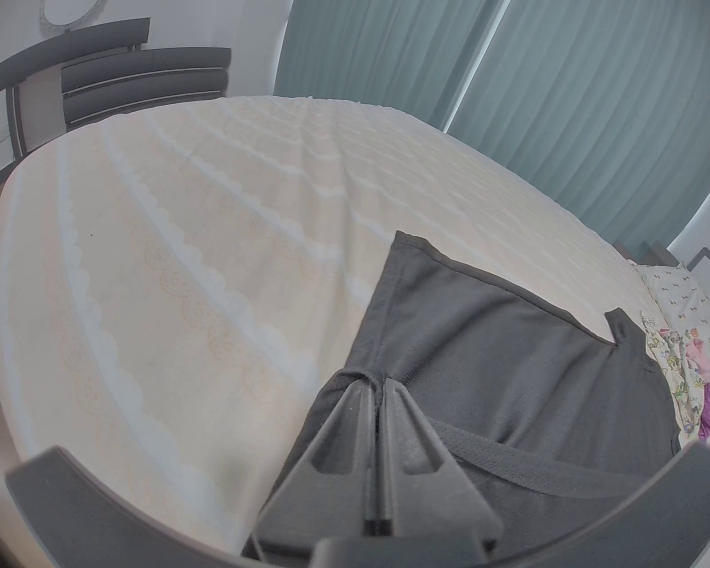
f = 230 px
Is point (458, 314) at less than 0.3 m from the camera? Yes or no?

Yes

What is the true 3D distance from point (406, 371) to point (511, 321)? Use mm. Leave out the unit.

122

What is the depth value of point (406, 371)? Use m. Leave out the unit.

0.123

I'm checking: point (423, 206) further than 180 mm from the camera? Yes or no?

Yes

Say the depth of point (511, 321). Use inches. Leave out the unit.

6.9

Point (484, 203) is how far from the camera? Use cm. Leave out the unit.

38.6

